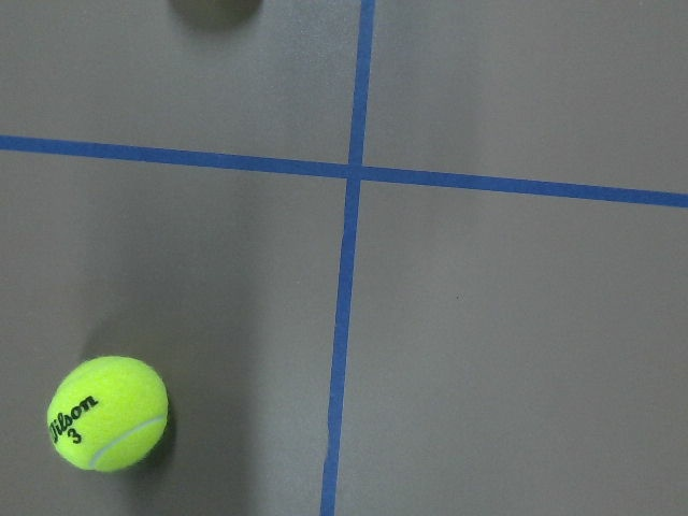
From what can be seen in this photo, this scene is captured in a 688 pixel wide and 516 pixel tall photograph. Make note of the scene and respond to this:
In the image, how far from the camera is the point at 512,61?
0.36 m

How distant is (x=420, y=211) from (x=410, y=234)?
0.02 m

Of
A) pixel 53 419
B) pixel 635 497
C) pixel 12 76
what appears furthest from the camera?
pixel 635 497

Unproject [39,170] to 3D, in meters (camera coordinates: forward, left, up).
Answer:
(0.346, 0.213, 0.060)

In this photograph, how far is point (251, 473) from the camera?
1.157 ft

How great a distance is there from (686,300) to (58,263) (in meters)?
0.46

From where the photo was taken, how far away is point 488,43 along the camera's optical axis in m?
0.36

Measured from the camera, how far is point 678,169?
369 millimetres

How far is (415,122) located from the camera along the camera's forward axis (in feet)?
1.18

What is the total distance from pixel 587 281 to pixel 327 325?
0.19m

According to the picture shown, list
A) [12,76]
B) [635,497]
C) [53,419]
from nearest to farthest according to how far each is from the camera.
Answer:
[53,419] < [12,76] < [635,497]

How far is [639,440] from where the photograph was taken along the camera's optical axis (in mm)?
367

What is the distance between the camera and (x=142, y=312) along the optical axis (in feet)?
1.15

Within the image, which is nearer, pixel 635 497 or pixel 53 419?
pixel 53 419

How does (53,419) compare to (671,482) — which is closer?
(53,419)

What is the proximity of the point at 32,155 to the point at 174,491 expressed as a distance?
0.26 metres

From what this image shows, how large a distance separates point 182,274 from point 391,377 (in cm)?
16.7

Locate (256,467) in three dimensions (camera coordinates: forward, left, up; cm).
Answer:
(35.3, 6.2, -15.0)

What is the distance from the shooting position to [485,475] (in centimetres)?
36.1

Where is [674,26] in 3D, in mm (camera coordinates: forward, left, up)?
(369, -248, 172)

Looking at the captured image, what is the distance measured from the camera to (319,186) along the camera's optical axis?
35.6 cm

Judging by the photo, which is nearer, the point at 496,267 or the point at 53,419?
the point at 53,419

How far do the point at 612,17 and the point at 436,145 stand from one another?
16.4 centimetres
